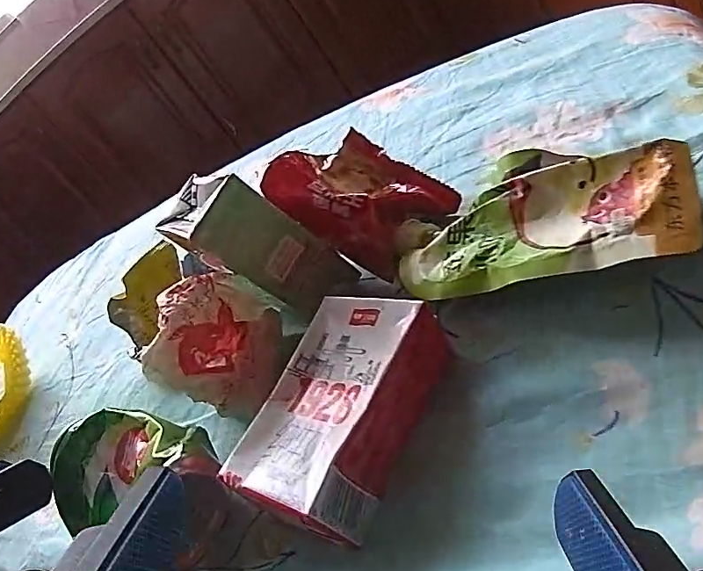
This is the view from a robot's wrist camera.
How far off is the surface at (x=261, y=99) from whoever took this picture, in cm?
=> 144.3cm
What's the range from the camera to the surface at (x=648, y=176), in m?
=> 0.164m
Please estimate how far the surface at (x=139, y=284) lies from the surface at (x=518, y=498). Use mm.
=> 244mm
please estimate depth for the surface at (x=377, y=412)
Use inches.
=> 6.7in
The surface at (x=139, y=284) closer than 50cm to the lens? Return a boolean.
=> true
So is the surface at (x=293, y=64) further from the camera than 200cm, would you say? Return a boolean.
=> false
